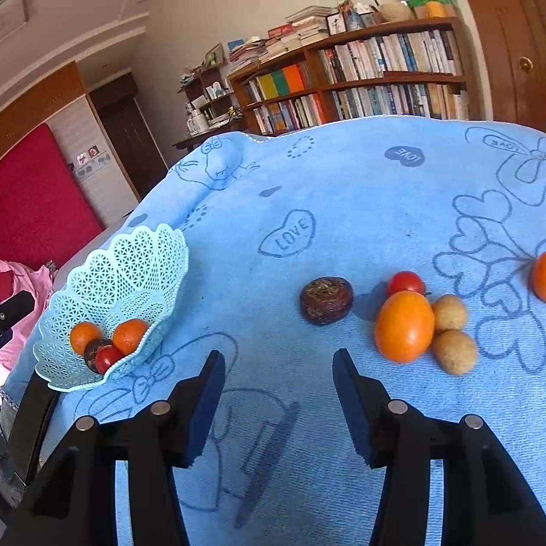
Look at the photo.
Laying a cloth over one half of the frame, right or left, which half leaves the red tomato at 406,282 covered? Right
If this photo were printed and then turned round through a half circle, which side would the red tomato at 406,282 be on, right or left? Left
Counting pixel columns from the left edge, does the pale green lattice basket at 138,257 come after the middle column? No
